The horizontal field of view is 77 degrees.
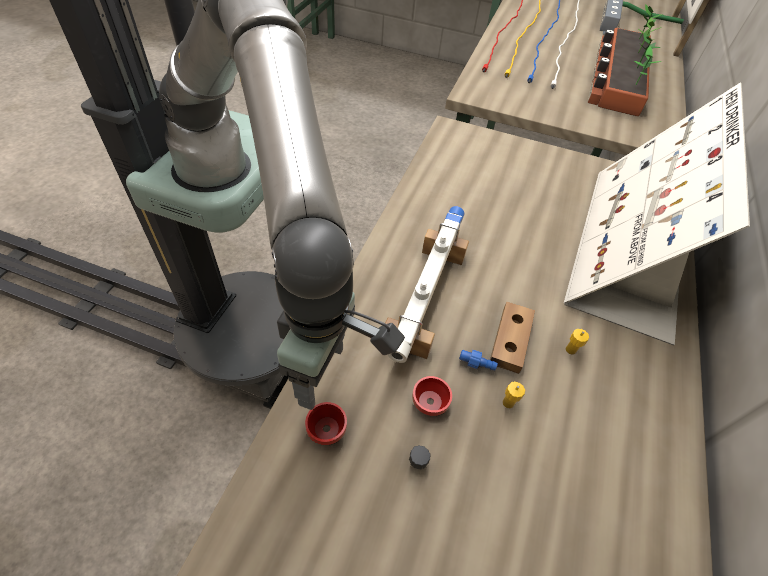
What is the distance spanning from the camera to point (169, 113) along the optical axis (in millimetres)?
888

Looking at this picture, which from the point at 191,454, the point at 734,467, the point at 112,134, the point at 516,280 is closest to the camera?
the point at 734,467

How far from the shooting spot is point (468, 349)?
790 mm

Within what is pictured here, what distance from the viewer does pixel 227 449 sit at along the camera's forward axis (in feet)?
4.906

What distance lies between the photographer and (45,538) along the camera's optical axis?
1.314 meters

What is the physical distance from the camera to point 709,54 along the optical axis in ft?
4.326

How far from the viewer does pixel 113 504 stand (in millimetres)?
1378

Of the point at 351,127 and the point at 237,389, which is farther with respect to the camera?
the point at 351,127

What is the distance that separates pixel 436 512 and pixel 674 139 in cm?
81.8

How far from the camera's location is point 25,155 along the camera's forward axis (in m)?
2.312

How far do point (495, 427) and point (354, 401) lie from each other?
213 mm

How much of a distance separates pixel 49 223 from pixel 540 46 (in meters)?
2.055

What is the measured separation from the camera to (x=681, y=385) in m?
0.772

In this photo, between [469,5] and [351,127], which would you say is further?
[469,5]

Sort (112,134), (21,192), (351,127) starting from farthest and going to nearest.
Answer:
1. (351,127)
2. (21,192)
3. (112,134)

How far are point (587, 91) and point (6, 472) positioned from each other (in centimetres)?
201.6

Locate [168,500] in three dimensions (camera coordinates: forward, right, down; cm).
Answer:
(139.4, -62.8, 61.9)

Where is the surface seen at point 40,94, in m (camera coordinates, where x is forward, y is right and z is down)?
(2.641, -1.897, -1.069)

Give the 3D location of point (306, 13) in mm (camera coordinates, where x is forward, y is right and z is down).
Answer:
(3270, -530, -1877)

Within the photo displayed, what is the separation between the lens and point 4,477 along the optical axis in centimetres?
140.5

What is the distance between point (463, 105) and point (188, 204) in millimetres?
748

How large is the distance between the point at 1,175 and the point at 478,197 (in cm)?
232.4

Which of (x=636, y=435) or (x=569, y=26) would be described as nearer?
(x=636, y=435)
